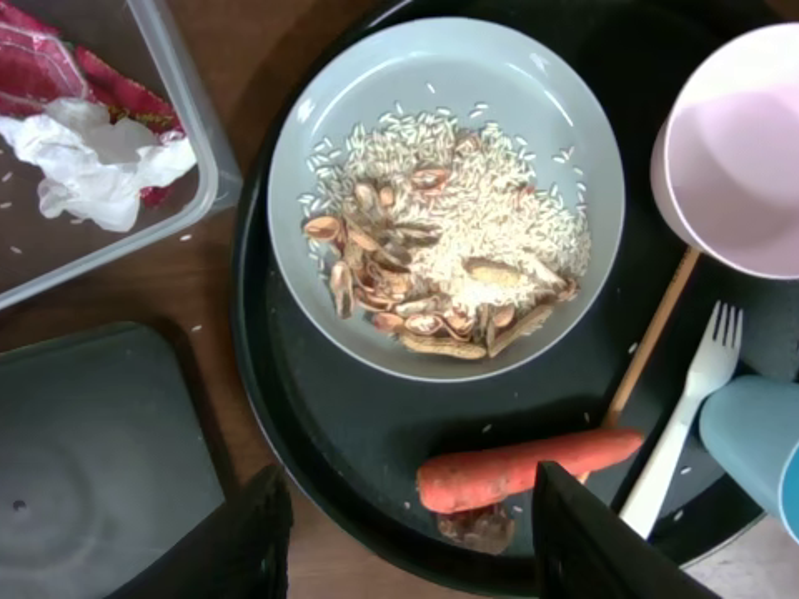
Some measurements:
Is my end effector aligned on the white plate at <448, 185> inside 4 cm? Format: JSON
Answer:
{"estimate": true}
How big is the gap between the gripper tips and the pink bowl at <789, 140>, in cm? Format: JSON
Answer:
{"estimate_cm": 31.1}
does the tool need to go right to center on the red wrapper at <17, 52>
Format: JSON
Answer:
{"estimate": false}
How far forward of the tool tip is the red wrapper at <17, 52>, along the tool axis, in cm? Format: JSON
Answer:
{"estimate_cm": 22.0}
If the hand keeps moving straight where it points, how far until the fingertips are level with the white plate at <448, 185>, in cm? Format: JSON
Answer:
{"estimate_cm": 21.0}
